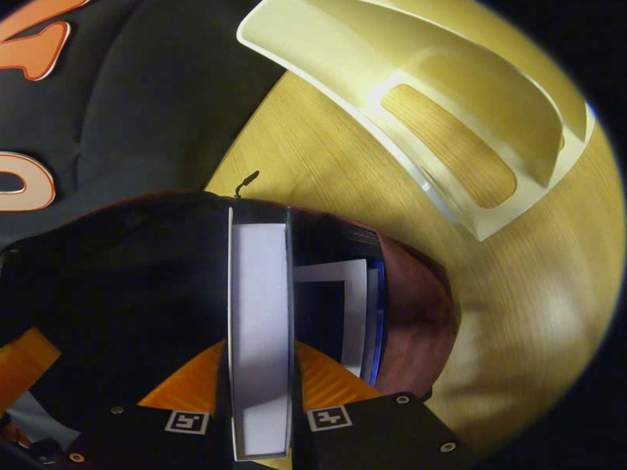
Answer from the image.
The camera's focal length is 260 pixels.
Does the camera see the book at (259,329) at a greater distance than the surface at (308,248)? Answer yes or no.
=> No
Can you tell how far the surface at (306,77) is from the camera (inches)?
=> Around 4.6 in
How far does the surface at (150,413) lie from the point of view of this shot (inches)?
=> Around 2.0 in
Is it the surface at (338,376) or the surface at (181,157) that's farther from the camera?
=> The surface at (181,157)
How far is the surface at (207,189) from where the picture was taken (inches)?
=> Around 21.6 in
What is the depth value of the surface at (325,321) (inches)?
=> Around 8.9 in
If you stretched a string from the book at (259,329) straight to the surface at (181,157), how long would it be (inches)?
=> Around 18.1 in
